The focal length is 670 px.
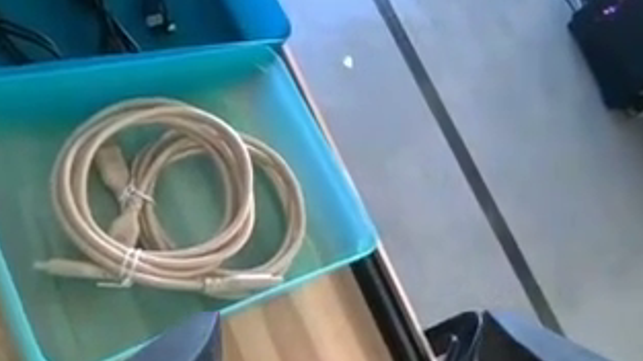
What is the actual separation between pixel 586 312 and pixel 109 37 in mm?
1920

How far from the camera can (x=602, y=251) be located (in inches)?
89.50

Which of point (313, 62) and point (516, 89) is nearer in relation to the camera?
point (313, 62)

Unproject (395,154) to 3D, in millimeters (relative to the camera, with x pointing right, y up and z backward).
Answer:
(216, 73, -1972)

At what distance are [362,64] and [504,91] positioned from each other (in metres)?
0.623

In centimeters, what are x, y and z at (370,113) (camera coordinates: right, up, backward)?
(14.6, 19.7, -201.0)

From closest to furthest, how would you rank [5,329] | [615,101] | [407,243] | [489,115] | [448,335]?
[5,329] → [448,335] → [407,243] → [489,115] → [615,101]

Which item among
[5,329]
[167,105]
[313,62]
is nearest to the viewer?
[5,329]

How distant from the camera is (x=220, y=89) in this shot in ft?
1.785

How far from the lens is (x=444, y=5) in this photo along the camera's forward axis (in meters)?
2.499

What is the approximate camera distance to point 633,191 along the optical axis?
2.547 metres

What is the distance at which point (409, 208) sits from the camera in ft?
6.236

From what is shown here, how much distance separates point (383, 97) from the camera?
2.075 meters

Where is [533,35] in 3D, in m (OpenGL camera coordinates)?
(0.843, 0.575, -2.719)

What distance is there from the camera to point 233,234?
1.453 feet

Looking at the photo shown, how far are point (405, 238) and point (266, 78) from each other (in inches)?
52.75

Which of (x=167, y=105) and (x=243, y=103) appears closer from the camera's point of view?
(x=167, y=105)

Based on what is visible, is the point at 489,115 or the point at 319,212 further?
the point at 489,115

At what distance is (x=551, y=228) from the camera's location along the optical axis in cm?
218.6

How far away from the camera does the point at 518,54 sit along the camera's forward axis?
102.24 inches

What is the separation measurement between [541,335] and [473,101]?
7.492 ft

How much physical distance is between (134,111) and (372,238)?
7.63 inches

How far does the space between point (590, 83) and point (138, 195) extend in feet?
8.690
